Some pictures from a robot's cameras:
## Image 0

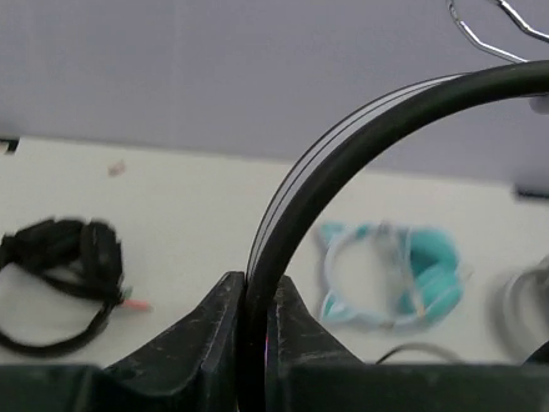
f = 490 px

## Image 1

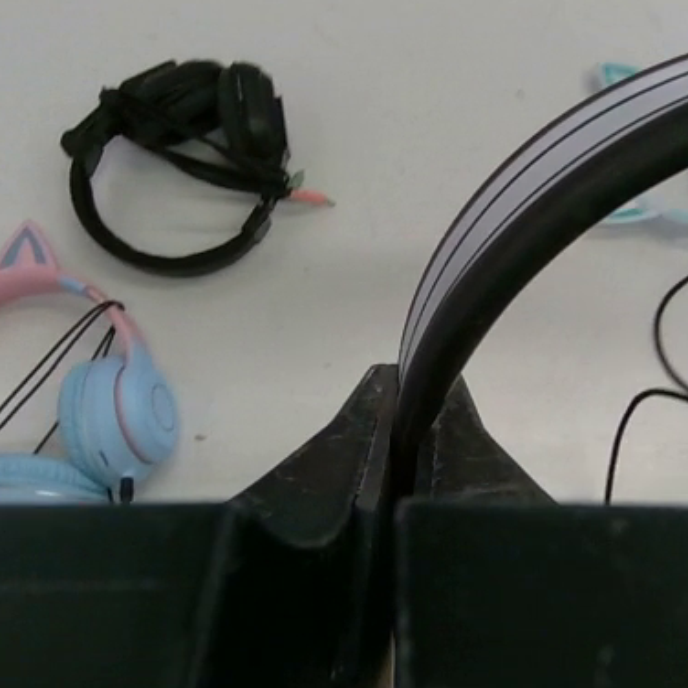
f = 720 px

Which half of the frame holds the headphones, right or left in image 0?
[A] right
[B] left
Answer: [A] right
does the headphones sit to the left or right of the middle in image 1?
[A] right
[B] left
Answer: [B] left
